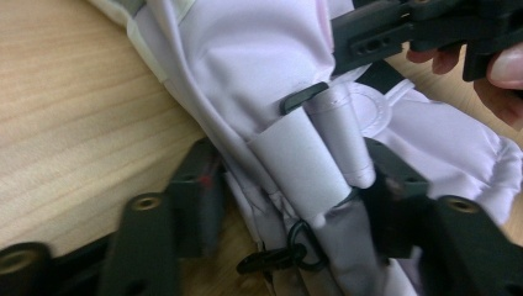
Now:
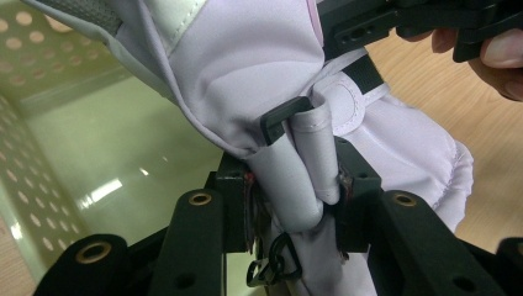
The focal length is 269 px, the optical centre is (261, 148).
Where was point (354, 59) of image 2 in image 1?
moved
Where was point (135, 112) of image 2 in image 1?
out of view
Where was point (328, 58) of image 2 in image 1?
moved
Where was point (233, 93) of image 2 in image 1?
moved
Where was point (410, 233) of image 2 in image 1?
on the gripper
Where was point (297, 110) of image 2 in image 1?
moved
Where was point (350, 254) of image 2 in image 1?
moved
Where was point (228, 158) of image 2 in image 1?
on the gripper
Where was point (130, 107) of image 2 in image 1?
out of view
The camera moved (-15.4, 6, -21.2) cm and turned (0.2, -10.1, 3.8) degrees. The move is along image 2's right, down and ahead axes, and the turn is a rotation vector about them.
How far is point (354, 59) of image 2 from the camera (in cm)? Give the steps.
Same point in image 1: it moved, so can't triangulate
Depth ≈ 13.5 cm
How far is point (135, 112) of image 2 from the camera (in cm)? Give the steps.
Same point in image 1: out of view, so can't triangulate
Depth ≈ 26.9 cm
